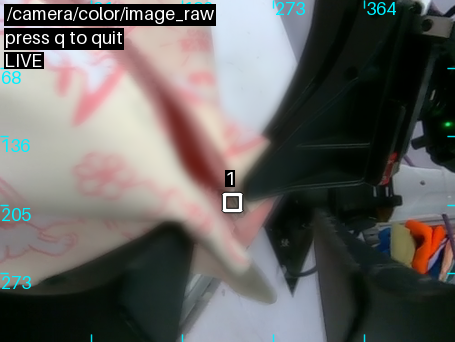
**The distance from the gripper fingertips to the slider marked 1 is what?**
2.1 cm

